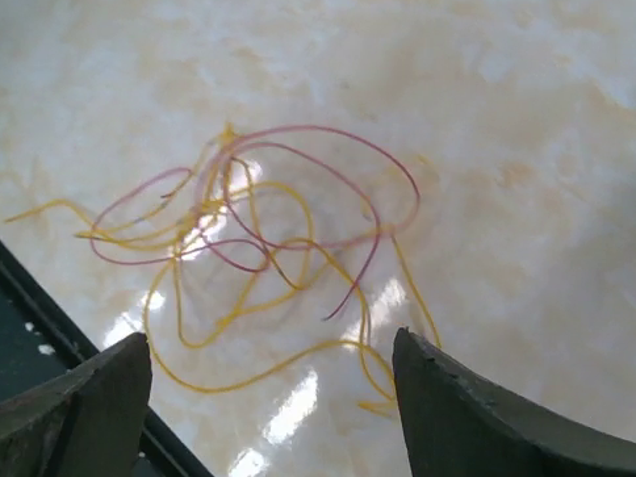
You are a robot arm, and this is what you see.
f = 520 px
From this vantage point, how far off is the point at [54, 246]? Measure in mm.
296 mm.
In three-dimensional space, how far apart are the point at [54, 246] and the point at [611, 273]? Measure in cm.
29.3 cm.
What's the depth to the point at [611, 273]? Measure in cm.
23.2 cm.
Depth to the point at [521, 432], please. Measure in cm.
8.0 cm.
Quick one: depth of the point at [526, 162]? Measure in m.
0.249 m.
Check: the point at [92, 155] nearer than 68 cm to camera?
Yes.
